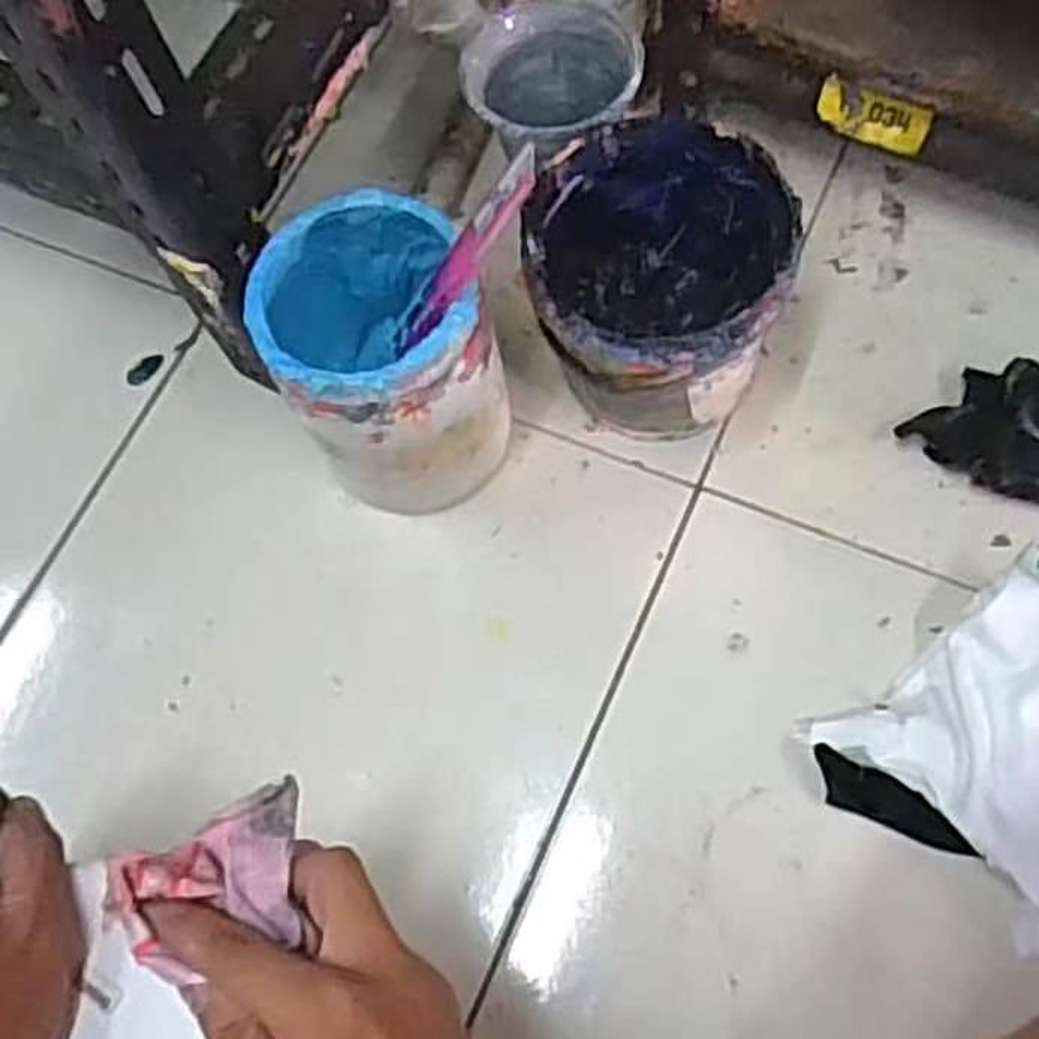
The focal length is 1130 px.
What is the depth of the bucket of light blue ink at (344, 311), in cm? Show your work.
Edges: (319, 202), (446, 508)
Physical size ≈ 16.2 cm
Apparent size = √((446 − 319)² + (508 − 202)²) = 331 px
Depth = focal length × physical size / apparent size = 1130 × 16.2 / 331 = 55.3 cm
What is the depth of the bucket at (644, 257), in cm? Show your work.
Edges: (660, 113), (660, 439)
Physical size ≈ 16.6 cm
Apparent size = 439 − 113 = 326 px
Depth = focal length × physical size / apparent size = 1130 × 16.6 / 326 = 57.5 cm
